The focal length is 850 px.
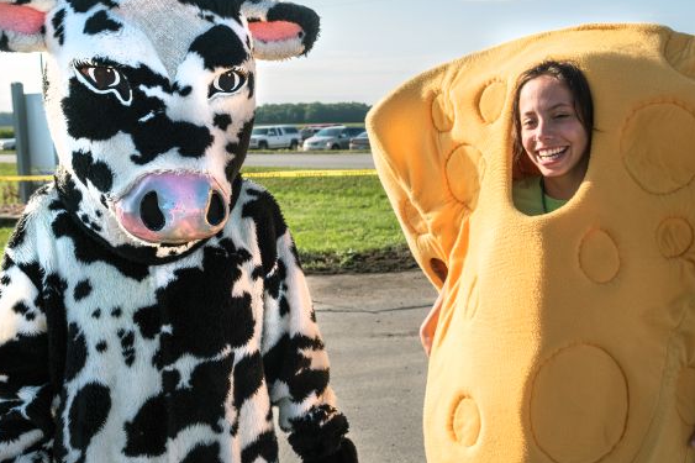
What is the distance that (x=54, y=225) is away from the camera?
5.82 ft

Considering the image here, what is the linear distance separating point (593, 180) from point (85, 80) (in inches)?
43.7

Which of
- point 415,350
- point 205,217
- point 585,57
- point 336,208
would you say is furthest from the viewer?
point 336,208

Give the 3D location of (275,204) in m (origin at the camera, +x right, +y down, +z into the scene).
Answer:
(-0.17, -0.06, 1.99)

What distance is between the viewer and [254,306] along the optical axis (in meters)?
1.86

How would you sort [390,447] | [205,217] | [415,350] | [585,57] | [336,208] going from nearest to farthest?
[205,217] → [585,57] → [390,447] → [415,350] → [336,208]

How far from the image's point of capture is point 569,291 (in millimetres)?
1850

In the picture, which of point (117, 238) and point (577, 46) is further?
point (577, 46)

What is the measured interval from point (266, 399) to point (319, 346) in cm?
21

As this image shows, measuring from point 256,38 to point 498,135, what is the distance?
63cm

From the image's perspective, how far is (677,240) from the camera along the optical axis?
1.91 m

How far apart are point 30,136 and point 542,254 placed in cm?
855

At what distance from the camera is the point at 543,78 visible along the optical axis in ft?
6.49

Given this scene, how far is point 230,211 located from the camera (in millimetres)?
1837

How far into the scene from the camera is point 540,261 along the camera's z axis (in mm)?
1866

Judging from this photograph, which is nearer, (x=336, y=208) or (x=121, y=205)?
(x=121, y=205)

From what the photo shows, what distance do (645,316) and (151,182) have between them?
3.59 feet

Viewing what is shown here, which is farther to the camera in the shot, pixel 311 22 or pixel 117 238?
pixel 311 22

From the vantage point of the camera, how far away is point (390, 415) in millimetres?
4167

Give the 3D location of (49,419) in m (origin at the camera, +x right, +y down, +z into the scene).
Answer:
(-0.63, 0.40, 1.80)

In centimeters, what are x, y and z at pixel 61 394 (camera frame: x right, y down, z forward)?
(-59, 34, 176)

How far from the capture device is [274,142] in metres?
31.6

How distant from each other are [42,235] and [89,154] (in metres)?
0.21
